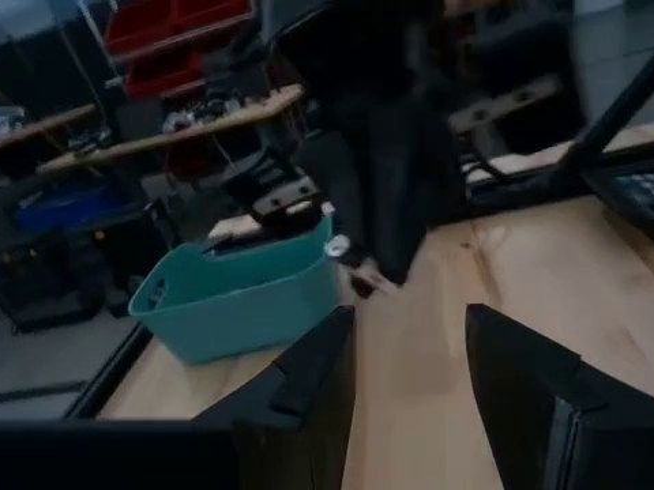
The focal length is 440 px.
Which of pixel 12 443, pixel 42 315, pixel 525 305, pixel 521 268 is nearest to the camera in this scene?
pixel 12 443

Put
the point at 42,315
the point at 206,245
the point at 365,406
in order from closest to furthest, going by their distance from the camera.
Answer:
the point at 365,406 < the point at 206,245 < the point at 42,315

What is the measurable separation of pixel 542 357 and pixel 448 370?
287 millimetres

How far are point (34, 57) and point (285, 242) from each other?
4.21 metres

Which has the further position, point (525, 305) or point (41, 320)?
point (41, 320)

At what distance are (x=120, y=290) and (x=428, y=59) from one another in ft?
8.25

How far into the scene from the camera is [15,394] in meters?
2.12

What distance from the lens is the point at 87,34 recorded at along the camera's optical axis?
352.8cm

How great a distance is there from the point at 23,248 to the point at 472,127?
2.72 meters

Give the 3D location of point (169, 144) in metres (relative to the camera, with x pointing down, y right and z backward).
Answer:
(-0.562, -0.876, -2.554)

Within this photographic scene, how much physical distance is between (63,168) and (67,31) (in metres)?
1.40

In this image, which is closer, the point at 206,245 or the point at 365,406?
the point at 365,406

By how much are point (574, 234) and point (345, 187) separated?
350 millimetres

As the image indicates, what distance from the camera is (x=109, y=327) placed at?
7.838 ft

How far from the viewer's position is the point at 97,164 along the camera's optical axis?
2976 mm

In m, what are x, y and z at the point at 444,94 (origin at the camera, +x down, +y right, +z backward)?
(-0.071, 0.055, -0.203)

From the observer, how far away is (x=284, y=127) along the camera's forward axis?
2724 millimetres

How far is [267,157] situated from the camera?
0.24m

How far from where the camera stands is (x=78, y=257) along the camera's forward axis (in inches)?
94.77

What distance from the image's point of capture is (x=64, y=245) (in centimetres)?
240.3

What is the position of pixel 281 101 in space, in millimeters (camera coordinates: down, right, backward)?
(-790, -245, -2455)

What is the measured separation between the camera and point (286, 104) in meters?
2.40

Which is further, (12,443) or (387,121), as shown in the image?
(387,121)
